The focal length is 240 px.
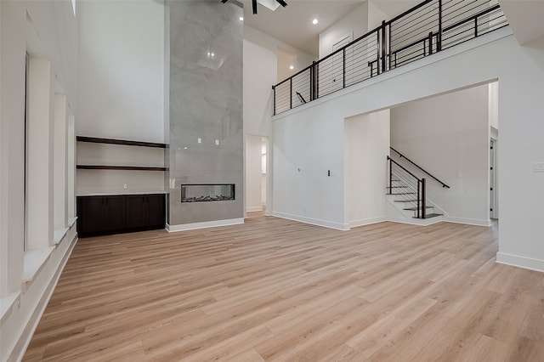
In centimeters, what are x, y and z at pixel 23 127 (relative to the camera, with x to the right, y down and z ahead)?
(-178, -38, 172)

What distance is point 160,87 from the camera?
6.00m

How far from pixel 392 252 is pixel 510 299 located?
148cm

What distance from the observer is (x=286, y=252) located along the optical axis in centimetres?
374

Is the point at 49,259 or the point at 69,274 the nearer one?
the point at 49,259

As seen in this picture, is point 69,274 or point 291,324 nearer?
point 291,324

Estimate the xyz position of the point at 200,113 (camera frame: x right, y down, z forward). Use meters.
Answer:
(-1.74, -1.64, 5.80)

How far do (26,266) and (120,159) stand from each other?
13.3ft

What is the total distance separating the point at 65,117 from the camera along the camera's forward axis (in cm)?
327

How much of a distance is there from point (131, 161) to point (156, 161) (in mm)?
546

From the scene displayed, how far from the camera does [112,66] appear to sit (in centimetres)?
548

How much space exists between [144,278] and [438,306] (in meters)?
3.03

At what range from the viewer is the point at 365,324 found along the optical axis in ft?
6.13

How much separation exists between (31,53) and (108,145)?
3452 millimetres

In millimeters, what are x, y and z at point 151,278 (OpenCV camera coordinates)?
(-1390, 1125, 2770)

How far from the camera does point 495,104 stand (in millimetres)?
6461

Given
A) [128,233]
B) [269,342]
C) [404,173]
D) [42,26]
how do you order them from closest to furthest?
[269,342]
[42,26]
[128,233]
[404,173]

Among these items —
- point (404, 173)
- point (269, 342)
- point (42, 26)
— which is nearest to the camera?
point (269, 342)

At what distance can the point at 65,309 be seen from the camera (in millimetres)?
2090

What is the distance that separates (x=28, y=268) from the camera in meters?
1.89

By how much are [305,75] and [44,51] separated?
26.6 feet

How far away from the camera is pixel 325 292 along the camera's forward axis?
7.85 ft

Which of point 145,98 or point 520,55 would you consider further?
point 145,98
